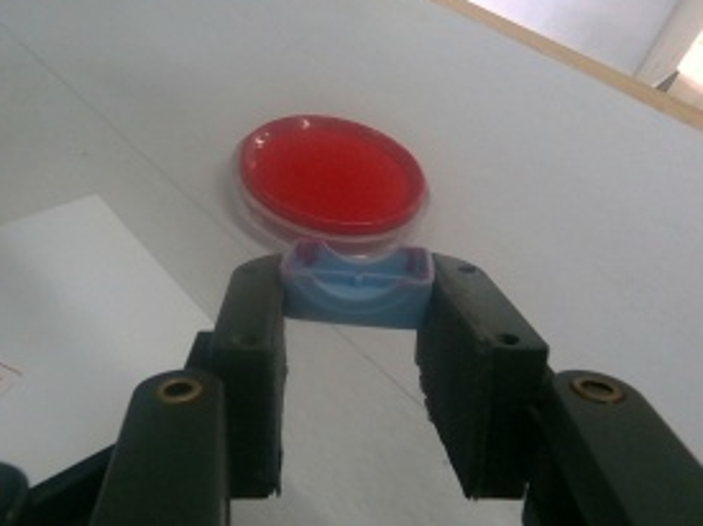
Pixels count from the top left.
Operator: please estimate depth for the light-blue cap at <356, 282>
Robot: ~8.3 cm.
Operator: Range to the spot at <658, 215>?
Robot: ~27.6 cm.
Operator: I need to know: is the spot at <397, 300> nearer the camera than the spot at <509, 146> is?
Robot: Yes.
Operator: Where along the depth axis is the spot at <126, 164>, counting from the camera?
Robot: ~22.0 cm.
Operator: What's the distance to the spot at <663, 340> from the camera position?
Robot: ~21.4 cm.
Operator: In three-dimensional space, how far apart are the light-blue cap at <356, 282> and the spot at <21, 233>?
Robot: ~15.1 cm.
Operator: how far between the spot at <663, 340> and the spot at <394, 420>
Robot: ~11.5 cm.
